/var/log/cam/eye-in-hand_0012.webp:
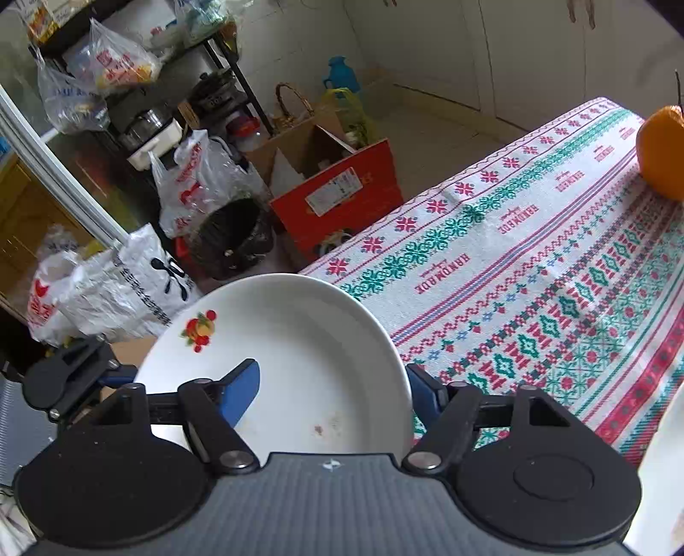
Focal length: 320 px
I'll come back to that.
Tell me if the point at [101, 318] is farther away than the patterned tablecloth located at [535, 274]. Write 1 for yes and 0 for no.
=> 1
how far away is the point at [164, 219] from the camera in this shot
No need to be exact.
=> ~41 inches
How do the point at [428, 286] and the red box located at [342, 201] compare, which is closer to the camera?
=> the point at [428, 286]
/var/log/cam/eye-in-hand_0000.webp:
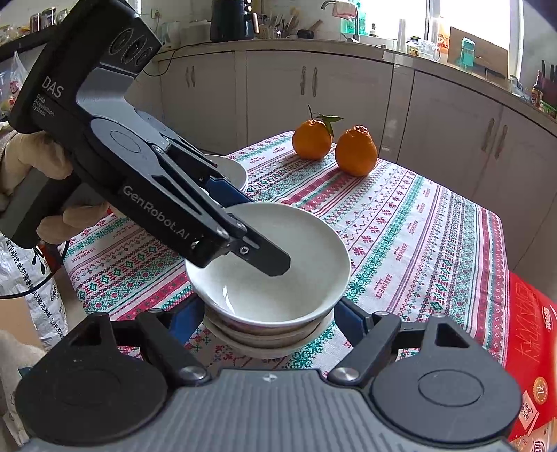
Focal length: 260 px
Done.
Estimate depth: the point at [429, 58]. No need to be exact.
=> ~29 inches
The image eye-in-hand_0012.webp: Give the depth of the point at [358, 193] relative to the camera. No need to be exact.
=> ~29 inches
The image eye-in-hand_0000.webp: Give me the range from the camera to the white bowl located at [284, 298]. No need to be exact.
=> ~7 inches
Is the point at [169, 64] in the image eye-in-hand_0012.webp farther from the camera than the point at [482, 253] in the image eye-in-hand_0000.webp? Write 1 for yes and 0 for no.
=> 1
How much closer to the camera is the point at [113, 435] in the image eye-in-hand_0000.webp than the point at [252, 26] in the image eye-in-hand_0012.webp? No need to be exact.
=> 40 inches
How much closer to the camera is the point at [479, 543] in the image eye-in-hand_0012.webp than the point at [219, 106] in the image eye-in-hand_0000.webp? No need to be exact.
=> 53 inches
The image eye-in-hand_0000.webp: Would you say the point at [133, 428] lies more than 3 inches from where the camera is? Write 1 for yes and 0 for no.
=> 0
